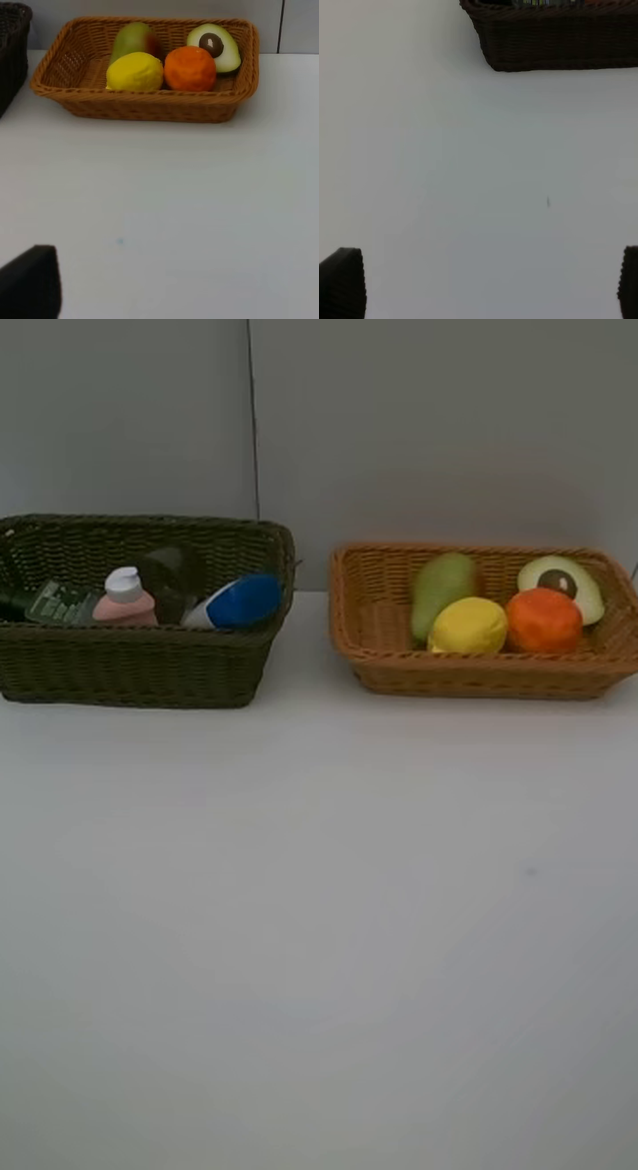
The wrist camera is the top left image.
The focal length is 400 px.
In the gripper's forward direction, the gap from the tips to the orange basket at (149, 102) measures 39 centimetres.
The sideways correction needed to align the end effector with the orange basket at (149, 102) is 8 centimetres to the left.
